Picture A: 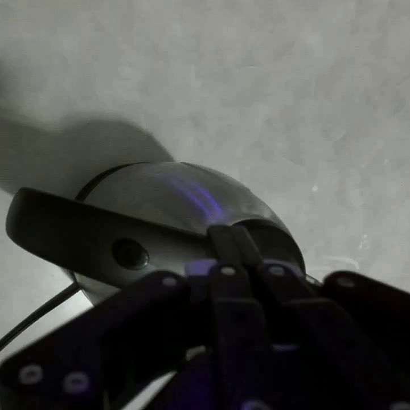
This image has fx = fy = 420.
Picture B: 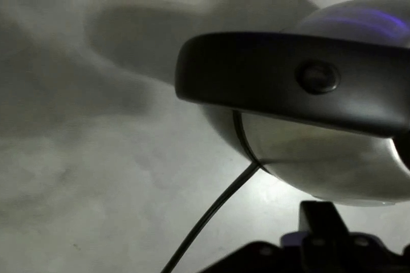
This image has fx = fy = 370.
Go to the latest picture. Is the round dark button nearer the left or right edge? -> right
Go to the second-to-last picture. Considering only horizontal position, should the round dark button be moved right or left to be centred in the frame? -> right
